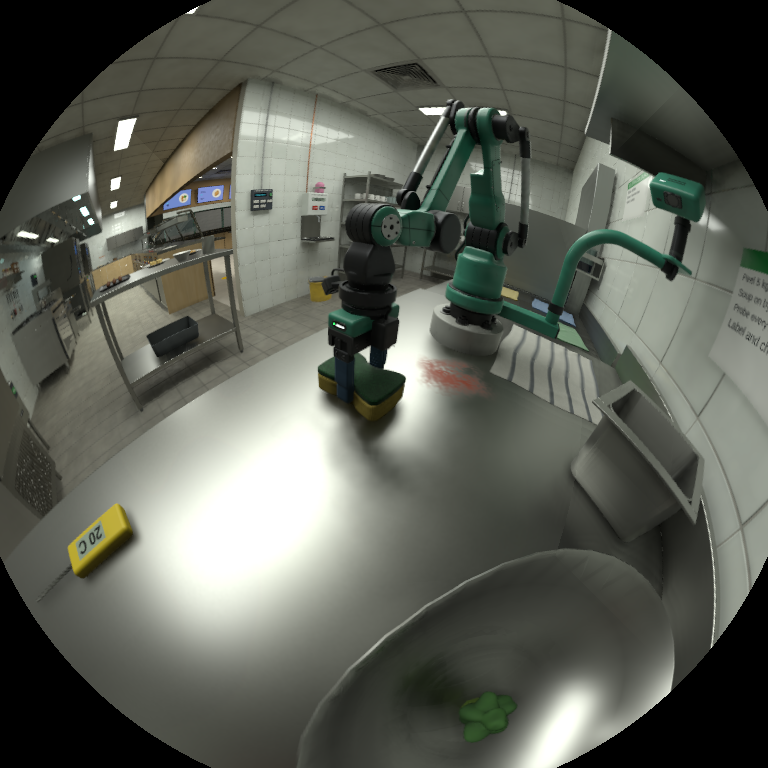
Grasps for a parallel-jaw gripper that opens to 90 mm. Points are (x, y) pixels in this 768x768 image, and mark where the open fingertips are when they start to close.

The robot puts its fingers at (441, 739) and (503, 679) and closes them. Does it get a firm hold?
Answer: Yes

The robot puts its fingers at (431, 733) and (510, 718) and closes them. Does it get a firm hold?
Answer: Yes

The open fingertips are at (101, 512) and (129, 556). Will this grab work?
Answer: Yes

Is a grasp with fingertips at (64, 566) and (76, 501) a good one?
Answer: No

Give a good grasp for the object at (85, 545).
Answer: [[82, 529], [113, 572]]

